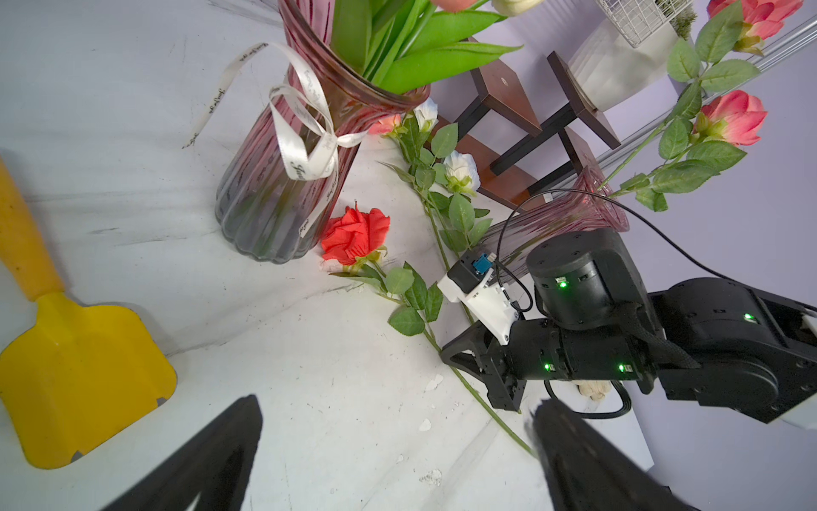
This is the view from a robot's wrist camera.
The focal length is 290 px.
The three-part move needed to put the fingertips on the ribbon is 0.04 metres left, 0.06 metres up and 0.09 metres forward.
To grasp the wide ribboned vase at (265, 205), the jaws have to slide left.
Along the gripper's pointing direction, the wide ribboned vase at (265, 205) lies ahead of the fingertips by 0.16 metres.
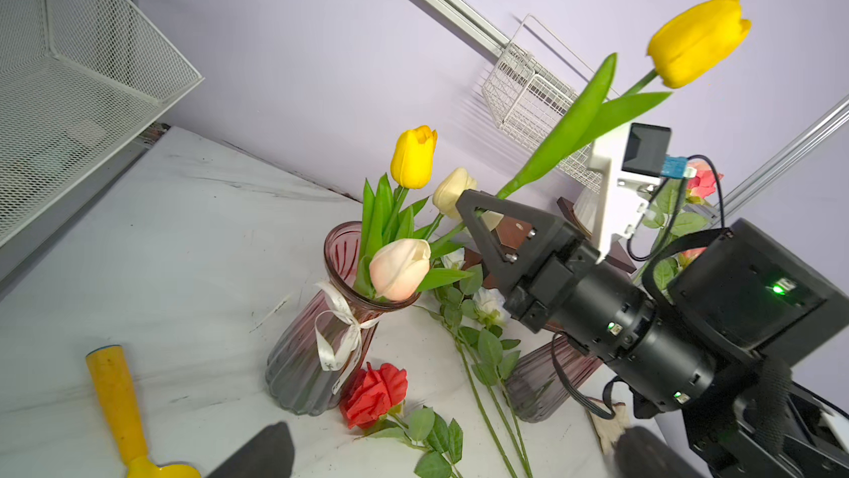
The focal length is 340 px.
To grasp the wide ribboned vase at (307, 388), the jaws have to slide left.
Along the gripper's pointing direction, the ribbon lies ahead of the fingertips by 0.13 metres.
